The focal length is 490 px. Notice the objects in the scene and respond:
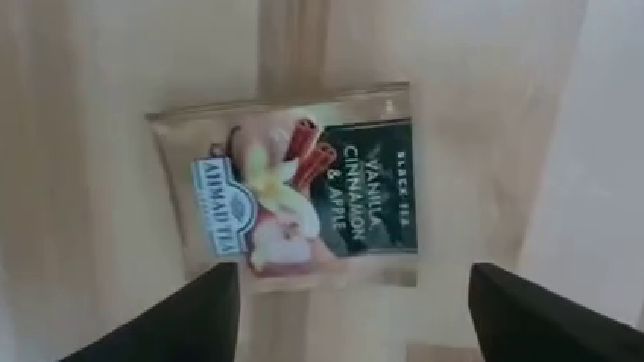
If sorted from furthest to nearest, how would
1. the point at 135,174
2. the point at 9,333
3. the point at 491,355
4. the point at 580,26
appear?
the point at 9,333 → the point at 135,174 → the point at 580,26 → the point at 491,355

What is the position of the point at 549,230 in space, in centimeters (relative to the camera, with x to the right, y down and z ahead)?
(7.1, 1.5, 15.5)

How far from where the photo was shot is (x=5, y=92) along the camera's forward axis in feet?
0.484

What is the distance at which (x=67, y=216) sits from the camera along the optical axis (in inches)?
6.33

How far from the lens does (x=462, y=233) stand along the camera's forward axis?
0.513 ft

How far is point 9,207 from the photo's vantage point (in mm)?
161

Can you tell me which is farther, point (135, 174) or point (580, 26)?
point (135, 174)

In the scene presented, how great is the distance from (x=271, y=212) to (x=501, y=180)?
0.071 m

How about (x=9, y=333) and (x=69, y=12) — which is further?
(x=9, y=333)

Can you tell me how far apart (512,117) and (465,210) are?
3.1cm

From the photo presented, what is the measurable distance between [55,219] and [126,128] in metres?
0.043

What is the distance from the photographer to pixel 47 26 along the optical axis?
140mm

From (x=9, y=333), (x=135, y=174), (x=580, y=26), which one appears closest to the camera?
(x=580, y=26)

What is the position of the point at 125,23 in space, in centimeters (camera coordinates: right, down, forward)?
(-5.6, -4.5, 13.9)

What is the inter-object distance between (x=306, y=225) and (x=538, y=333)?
0.274 ft

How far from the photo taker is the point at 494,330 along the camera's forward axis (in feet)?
0.313

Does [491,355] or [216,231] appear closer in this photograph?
[491,355]

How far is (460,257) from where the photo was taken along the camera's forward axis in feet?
0.522

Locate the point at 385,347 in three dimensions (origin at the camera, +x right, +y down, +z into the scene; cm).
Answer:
(2.2, 5.9, 17.3)

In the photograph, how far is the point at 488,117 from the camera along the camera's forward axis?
144mm

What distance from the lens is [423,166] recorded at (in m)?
0.150

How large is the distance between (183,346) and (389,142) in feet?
0.291

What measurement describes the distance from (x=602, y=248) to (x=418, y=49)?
86 millimetres
